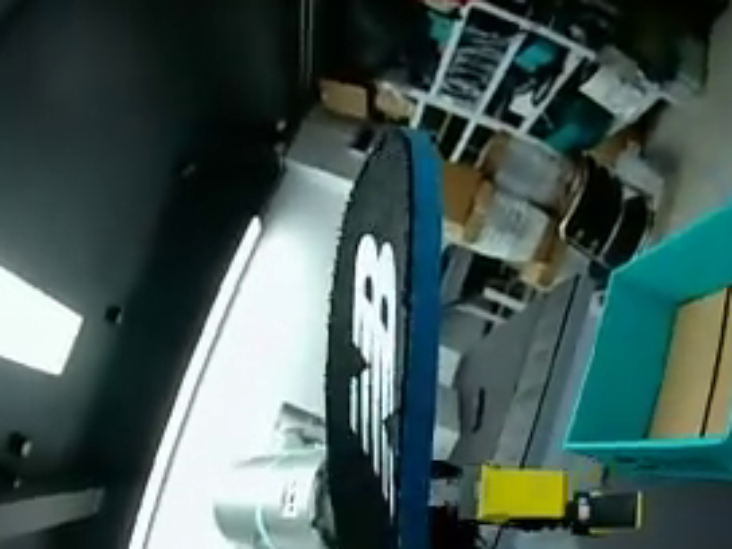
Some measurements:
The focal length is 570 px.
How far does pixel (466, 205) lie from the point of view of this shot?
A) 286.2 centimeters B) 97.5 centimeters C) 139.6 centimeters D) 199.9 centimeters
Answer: A
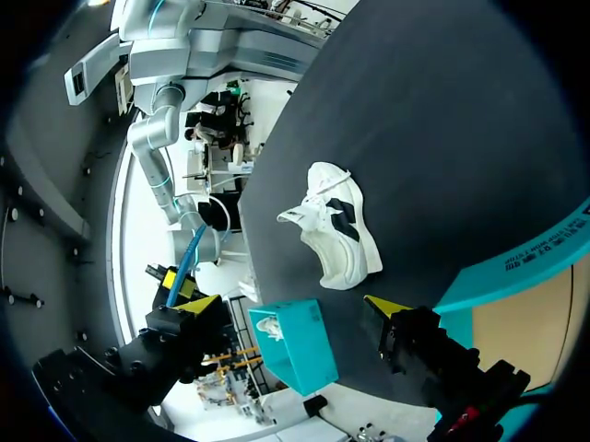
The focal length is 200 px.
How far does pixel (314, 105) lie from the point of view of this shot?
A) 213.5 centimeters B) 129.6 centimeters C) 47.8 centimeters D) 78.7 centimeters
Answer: C
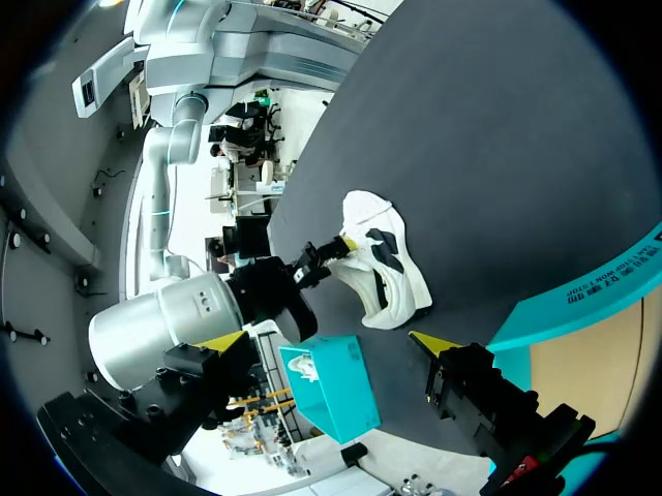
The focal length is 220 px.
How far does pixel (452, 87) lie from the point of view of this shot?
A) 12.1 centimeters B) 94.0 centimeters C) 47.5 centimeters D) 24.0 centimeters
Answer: D
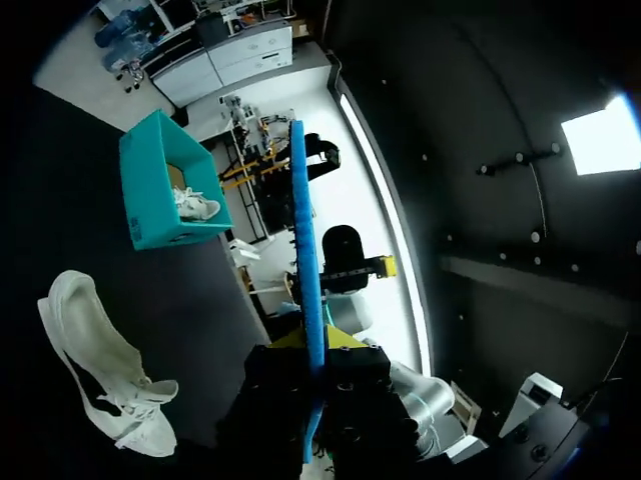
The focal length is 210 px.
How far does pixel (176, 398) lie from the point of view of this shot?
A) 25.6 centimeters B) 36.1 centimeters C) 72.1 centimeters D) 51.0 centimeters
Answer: A
